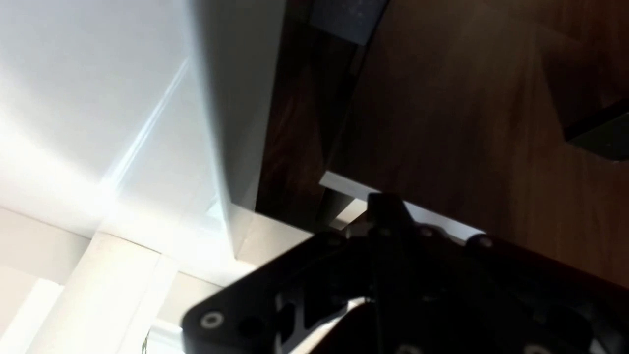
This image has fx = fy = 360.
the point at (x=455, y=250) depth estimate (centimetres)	12
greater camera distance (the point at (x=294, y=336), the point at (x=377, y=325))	point at (x=294, y=336)
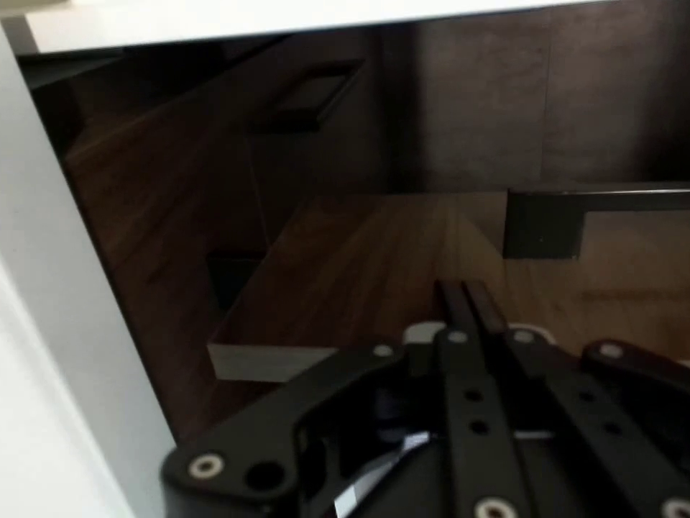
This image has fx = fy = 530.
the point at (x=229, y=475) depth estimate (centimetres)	8
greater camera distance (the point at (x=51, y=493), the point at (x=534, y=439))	point at (x=51, y=493)
